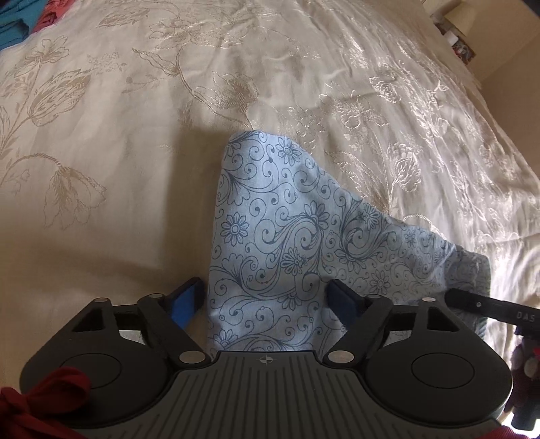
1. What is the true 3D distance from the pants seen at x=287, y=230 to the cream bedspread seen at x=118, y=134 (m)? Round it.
It's about 0.13 m.
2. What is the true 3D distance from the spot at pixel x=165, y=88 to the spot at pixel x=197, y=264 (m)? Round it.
It's about 0.13 m.
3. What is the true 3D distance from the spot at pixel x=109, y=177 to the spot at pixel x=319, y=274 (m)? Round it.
It's about 0.14 m.
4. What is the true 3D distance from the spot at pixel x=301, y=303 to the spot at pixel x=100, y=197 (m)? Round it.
It's about 0.13 m.
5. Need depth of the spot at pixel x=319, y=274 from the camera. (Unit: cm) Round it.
It's about 15 cm away.
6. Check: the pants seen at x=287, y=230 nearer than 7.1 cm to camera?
Nope.
